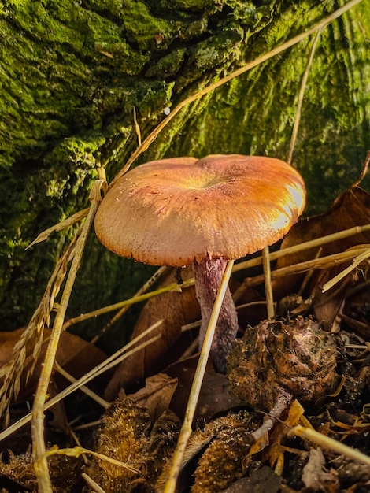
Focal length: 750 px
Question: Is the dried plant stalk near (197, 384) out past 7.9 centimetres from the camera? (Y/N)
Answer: Y

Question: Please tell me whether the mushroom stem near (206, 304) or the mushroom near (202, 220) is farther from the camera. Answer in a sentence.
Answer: Of the two, the mushroom stem near (206, 304) and the mushroom near (202, 220), the farther is the mushroom stem.

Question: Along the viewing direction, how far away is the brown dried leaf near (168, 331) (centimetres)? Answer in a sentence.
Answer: The distance from the camera to the brown dried leaf near (168, 331) is 20.7 centimetres.

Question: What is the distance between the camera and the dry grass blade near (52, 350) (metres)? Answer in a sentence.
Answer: The estimated depth of the dry grass blade near (52, 350) from the camera is 0.166 metres.

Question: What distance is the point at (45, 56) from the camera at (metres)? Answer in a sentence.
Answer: Along the camera's viewing axis, the point at (45, 56) is 0.182 metres out.

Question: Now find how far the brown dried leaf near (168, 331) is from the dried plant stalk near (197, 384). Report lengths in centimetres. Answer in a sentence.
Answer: Going straight from the dried plant stalk near (197, 384) to the brown dried leaf near (168, 331) covers 4.9 centimetres.

